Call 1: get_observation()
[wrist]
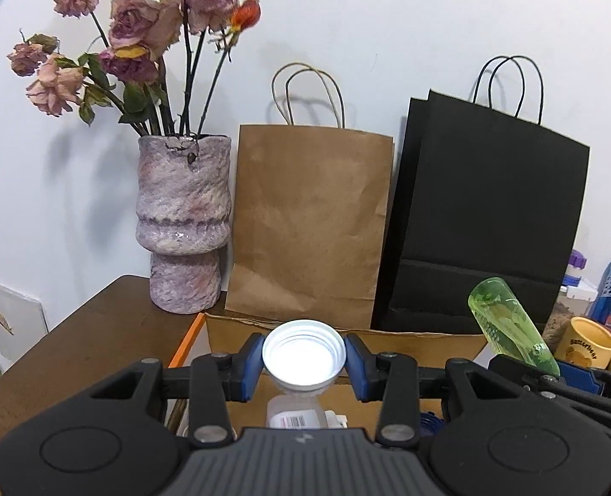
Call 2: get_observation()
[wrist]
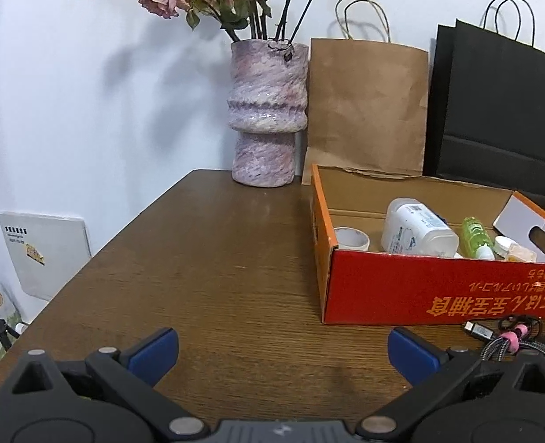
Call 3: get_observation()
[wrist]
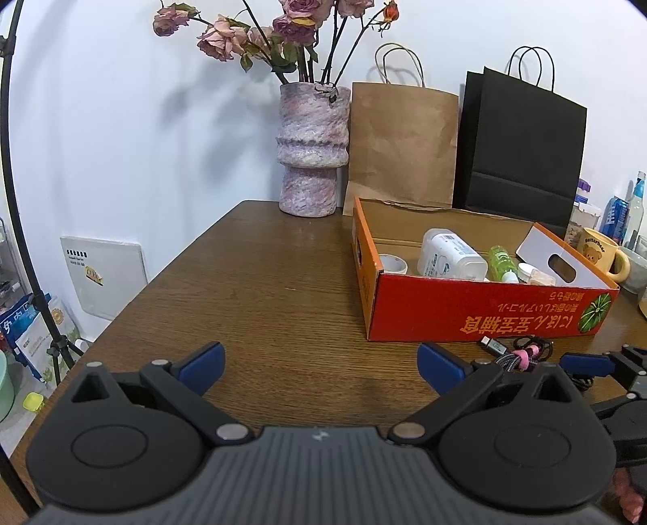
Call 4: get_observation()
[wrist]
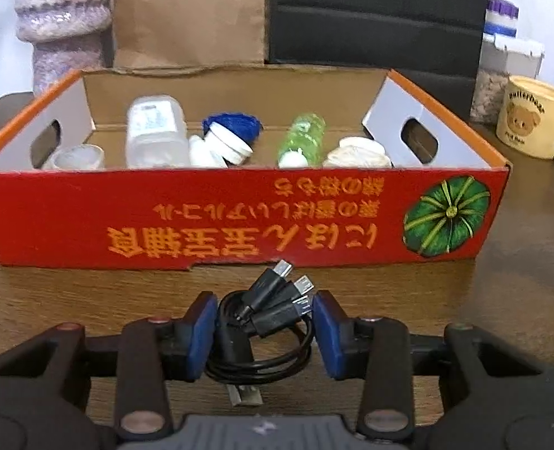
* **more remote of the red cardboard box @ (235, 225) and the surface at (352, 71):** the surface at (352, 71)
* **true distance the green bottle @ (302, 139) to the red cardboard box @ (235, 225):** 14 centimeters
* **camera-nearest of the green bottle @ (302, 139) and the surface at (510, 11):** the green bottle @ (302, 139)
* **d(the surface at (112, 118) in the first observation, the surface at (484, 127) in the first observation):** 56 centimeters
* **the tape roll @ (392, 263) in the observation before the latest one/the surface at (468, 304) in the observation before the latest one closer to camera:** the surface at (468, 304) in the observation before the latest one
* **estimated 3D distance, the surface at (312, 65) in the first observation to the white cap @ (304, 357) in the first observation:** 41 centimeters
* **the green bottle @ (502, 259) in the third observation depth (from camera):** 37 centimeters
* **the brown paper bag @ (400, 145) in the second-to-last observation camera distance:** 50 centimeters
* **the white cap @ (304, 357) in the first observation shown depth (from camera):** 13 centimeters
